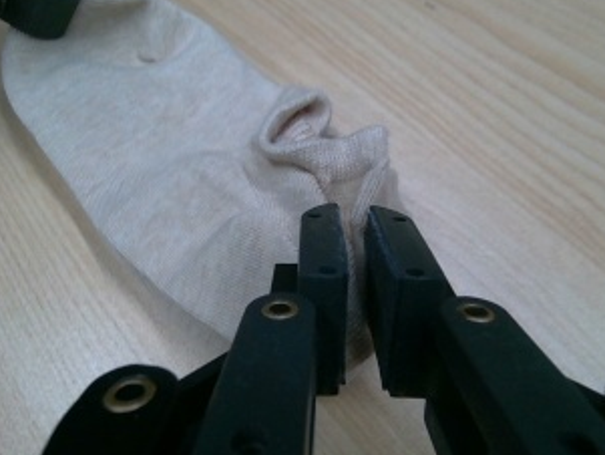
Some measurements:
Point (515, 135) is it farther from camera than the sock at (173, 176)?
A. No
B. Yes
B
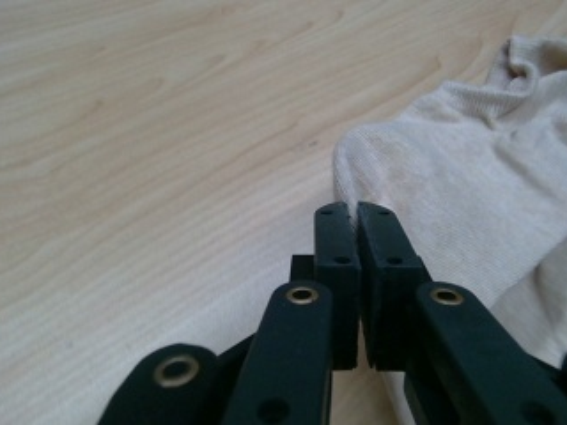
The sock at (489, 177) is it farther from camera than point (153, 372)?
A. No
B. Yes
B
